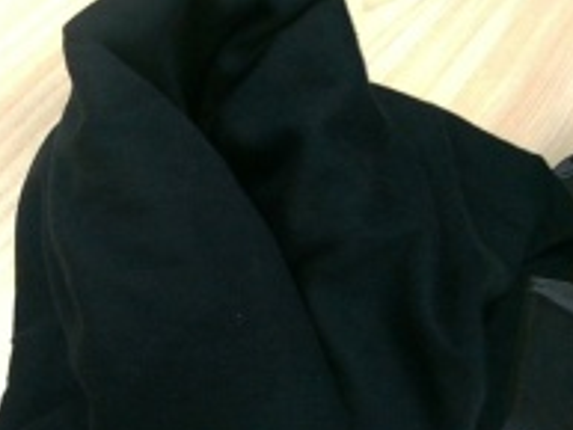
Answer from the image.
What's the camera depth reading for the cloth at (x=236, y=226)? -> Approximately 6.5 in
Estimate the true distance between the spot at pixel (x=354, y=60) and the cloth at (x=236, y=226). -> Approximately 2.4 in
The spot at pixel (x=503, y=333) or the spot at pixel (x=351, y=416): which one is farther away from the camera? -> The spot at pixel (x=503, y=333)
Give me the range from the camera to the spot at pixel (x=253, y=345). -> Approximately 6.0 in
